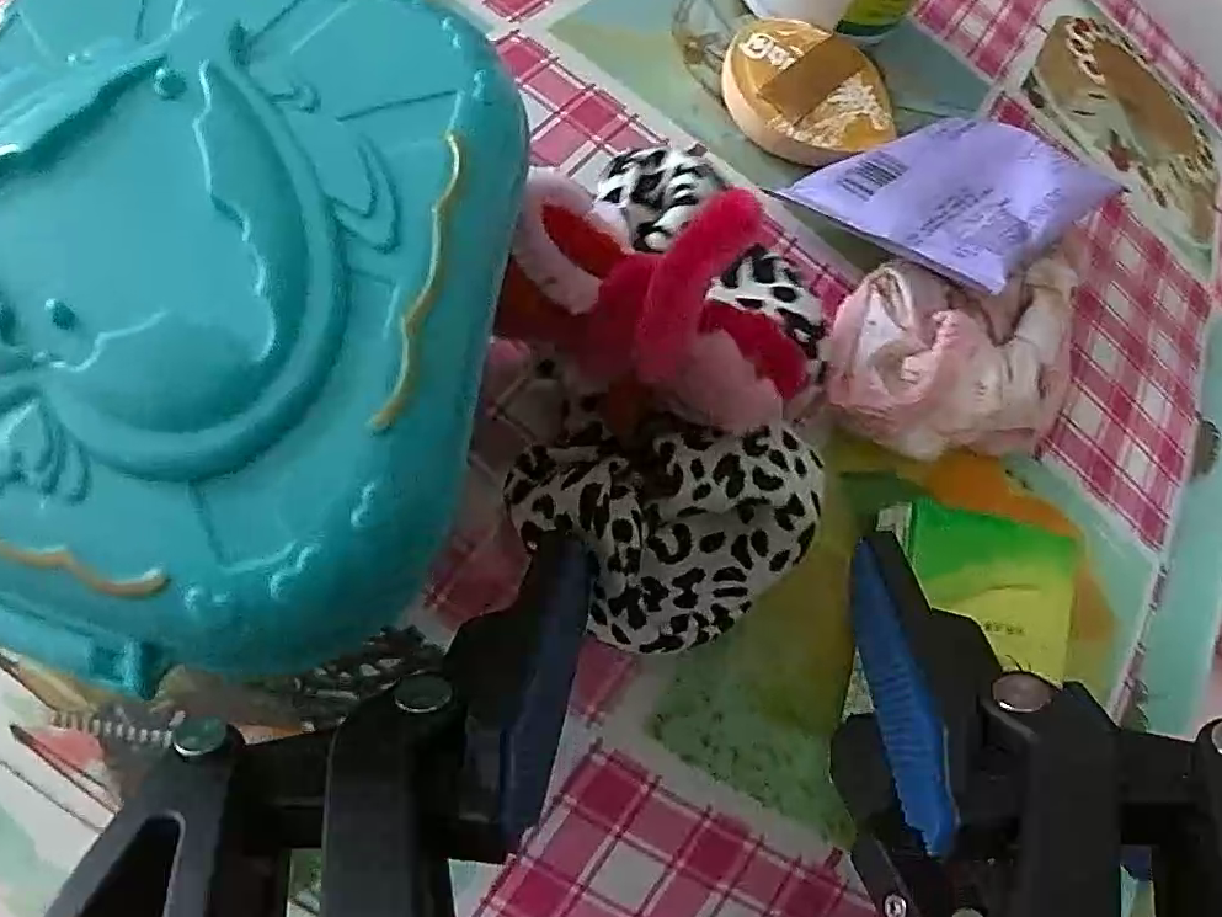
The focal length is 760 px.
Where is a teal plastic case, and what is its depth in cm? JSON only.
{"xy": [171, 304], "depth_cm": 5.5}
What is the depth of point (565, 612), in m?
0.100
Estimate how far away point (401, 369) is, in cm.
6.5
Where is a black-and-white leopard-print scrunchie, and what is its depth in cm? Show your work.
Pixel: (690, 521)
Edges: (508, 509), (803, 552)
Apparent size = sqrt((803 - 508)^2 + (552 - 509)^2) = 298 px
Actual size ≈ 5.2 cm
Distance from the camera = focal length * actual size / apparent size = 760 * 5.2 / 298 = 13.3 cm
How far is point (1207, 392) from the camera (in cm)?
23.0
